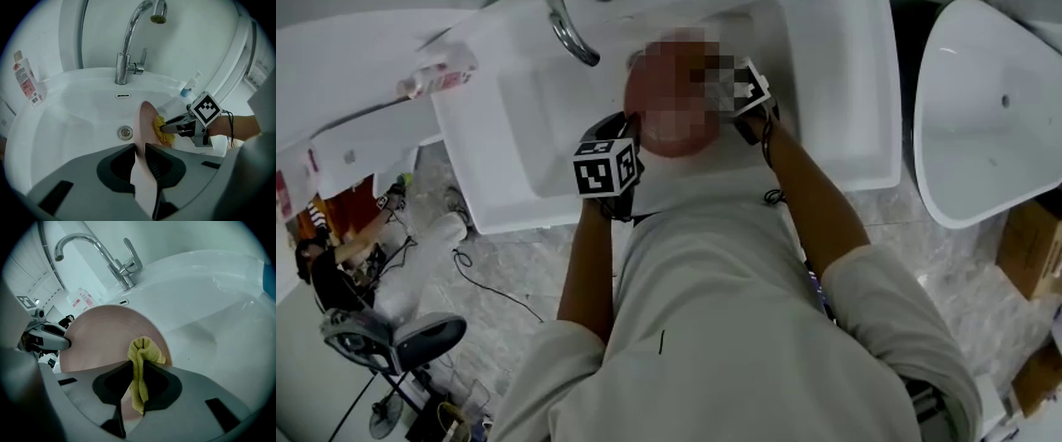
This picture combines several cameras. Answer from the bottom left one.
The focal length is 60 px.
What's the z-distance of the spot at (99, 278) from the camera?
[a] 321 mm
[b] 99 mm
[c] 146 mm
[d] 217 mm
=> a
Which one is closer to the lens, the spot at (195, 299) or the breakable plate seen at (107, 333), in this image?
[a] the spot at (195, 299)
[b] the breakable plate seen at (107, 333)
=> a
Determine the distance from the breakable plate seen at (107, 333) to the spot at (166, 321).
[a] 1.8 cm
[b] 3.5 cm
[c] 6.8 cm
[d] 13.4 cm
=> d
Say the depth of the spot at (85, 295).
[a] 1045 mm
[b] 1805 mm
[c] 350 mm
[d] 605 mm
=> c
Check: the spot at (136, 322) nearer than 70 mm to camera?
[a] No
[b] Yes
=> a
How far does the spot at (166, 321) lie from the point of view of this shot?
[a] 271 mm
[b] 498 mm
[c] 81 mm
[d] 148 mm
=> d
